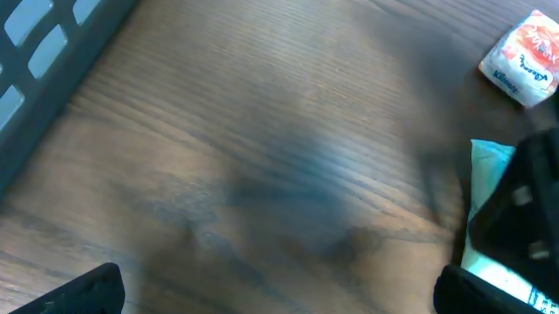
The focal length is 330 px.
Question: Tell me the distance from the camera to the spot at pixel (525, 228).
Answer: around 5 inches

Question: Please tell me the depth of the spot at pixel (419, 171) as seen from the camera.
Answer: around 9 inches

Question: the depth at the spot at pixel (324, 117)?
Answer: around 9 inches

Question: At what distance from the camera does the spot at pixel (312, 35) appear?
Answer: around 10 inches

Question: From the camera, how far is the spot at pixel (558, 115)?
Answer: around 11 inches

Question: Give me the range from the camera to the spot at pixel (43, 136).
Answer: around 7 inches

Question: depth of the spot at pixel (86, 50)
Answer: around 8 inches

